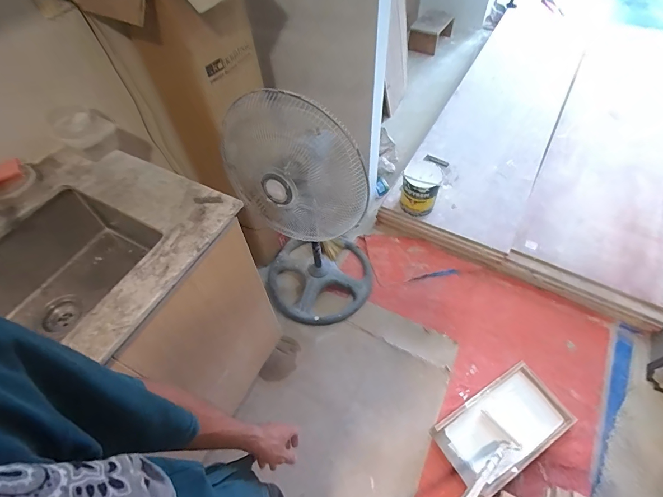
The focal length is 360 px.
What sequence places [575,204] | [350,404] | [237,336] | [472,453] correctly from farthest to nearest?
[575,204], [350,404], [472,453], [237,336]

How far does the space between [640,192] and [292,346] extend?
1905mm

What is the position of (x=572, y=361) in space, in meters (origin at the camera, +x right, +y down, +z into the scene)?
(0.976, 0.461, 1.507)

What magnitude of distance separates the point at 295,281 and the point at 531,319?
1070 mm

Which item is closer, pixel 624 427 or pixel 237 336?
pixel 237 336

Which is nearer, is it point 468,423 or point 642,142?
point 468,423

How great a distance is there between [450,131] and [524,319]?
115.4cm

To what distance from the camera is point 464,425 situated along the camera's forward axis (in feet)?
4.390

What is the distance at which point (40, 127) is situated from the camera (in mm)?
864

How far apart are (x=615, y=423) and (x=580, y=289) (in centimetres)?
51.2

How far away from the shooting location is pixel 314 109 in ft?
3.207

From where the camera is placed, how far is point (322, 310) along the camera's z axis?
1627mm

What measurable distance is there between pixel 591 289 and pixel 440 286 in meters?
0.607

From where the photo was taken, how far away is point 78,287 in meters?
0.994

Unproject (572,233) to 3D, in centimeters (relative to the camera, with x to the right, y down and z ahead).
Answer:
(111.1, -7.2, 169.5)

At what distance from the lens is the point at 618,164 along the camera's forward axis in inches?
81.10

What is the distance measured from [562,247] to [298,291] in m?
1.220

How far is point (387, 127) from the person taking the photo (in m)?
2.473

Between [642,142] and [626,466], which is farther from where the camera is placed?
[642,142]

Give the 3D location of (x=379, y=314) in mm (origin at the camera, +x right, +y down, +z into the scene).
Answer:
(210, 289, 1594)

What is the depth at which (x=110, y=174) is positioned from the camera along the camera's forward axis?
905 mm

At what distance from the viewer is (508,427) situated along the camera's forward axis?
52.07 inches

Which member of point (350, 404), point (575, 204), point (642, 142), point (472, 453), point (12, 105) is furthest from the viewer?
point (642, 142)
